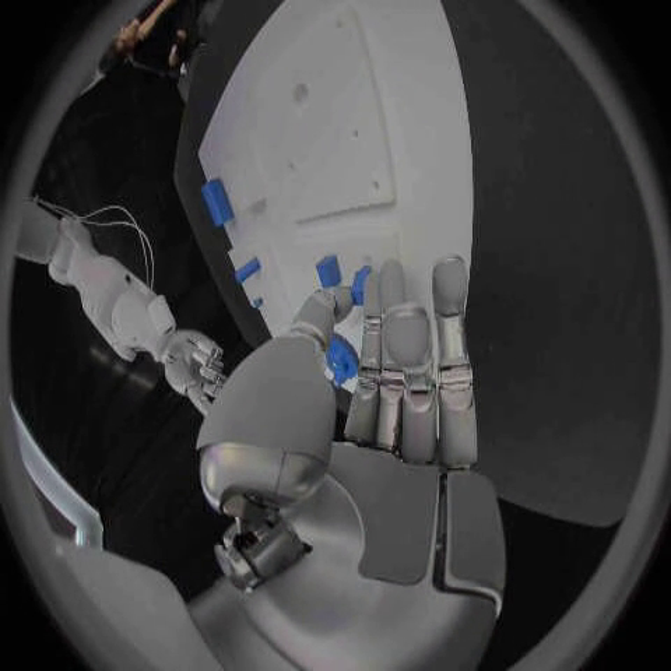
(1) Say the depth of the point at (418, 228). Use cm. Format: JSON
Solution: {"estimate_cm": 11.2}
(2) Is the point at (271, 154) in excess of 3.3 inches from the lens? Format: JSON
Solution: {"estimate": true}
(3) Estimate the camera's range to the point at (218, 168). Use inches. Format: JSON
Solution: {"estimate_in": 7.9}
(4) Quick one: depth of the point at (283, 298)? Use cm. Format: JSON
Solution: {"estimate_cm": 27.0}
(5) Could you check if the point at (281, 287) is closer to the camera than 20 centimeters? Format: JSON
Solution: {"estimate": false}
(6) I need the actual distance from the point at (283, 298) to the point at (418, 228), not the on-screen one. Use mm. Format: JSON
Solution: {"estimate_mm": 208}
